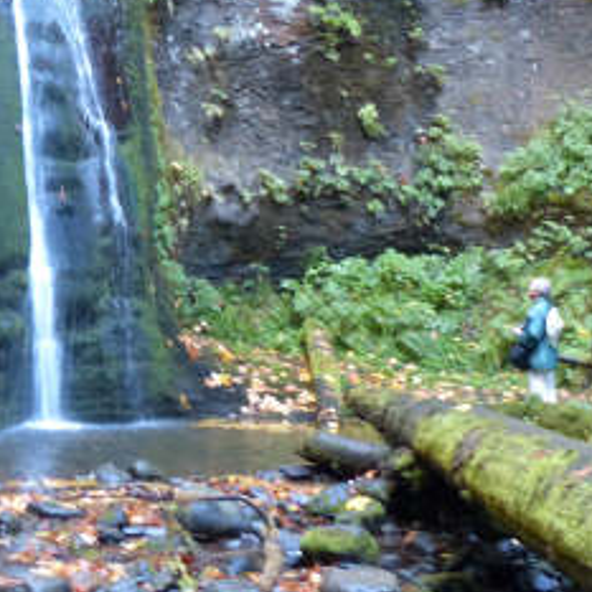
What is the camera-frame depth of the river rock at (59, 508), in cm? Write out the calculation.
Edge pixels: (28, 507), (83, 513)
Physical size parallel to the image plane ≈ 28.0 cm
Apparent size = √((83 − 28)² + (513 − 507)²) = 55 px
Focal length ≈ 930 px
Depth = focal length × physical size ÷ apparent size = 930 × 28.0 ÷ 55 = 473.5 cm
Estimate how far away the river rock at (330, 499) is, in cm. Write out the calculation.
Edge pixels: (310, 512), (347, 486)
Physical size parallel to the image plane ≈ 25.0 cm
Apparent size = √((347 − 310)² + (512 − 486)²) = 45 px
Depth = focal length × physical size ÷ apparent size = 930 × 25.0 ÷ 45 = 516.7 cm
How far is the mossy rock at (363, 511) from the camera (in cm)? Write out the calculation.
Edge pixels: (340, 508), (386, 514)
Physical size parallel to the image plane ≈ 24.5 cm
Apparent size = √((386 − 340)² + (514 − 508)²) = 46 px
Depth = focal length × physical size ÷ apparent size = 930 × 24.5 ÷ 46 = 495.3 cm
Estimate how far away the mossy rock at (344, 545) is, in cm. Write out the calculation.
Edge pixels: (299, 543), (378, 543)
Physical size parallel to the image plane ≈ 36.1 cm
Apparent size = 378 − 299 = 79 px
Depth = focal length × physical size ÷ apparent size = 930 × 36.1 ÷ 79 = 425.0 cm
